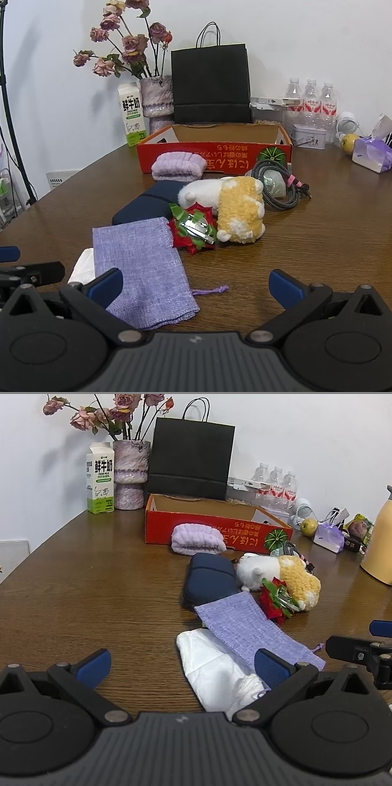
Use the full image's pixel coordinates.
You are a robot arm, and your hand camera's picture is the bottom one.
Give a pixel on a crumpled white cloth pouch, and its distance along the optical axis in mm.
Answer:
(210, 671), 194 mm

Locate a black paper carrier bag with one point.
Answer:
(192,458)

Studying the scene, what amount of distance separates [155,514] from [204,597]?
232mm

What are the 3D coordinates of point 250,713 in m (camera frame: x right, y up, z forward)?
(0.017, -0.038, 0.061)

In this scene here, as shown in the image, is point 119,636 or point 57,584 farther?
point 57,584

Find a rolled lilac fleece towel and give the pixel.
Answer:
(196, 539)

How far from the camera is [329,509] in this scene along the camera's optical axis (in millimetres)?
854

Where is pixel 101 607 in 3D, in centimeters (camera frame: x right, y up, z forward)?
(-11.7, -2.2, 26.2)

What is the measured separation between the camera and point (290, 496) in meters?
0.77

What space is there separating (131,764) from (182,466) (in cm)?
74.0

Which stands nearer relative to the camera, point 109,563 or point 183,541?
point 109,563

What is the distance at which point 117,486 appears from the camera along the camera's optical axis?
0.66 metres

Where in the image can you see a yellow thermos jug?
(391, 535)

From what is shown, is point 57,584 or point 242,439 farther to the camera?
point 242,439

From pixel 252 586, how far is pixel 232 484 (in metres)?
0.49

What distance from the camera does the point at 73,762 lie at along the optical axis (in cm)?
3.5

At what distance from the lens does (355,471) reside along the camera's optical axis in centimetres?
75.0

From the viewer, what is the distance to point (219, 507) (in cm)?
64.5

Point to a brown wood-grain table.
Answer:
[63, 590]

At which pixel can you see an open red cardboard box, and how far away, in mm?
(158, 521), 426 mm

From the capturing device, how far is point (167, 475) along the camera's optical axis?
2.131ft

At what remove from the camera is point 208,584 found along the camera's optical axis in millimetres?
287

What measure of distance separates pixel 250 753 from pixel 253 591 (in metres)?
0.31
